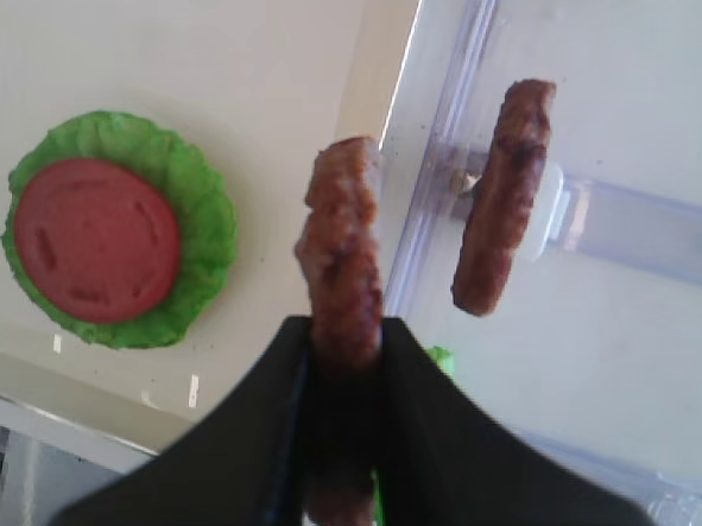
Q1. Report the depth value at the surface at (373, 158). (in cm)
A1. 12

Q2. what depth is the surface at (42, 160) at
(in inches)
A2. 11

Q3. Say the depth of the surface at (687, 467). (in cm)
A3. 28

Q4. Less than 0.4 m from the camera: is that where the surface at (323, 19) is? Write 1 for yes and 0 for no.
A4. 1

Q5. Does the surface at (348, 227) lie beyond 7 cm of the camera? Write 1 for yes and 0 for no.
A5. 1

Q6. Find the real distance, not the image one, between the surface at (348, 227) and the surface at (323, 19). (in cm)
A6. 20

